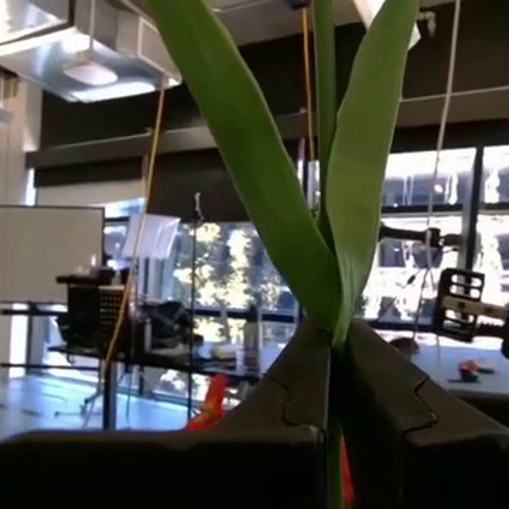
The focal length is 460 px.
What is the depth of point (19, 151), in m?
4.444
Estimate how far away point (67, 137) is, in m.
4.330
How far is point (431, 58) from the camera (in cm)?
327.1
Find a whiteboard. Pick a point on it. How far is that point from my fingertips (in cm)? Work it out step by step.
Where the fingertips would meet: pixel (336, 339), depth: about 11.0 cm
Whiteboard: pixel (37, 242), depth: about 383.6 cm
Forward = object depth - fingertip depth = 383.6 - 11.0 = 372.6 cm
Right of the fingertips: about -217.3 cm
Down from the fingertips: about -15.9 cm
Straight-line distance = sqrt(forward^2 + right^2 + down^2) = sqrt(372.6^2 + (-217.3)^2 + (-15.9)^2) = 431.6 cm
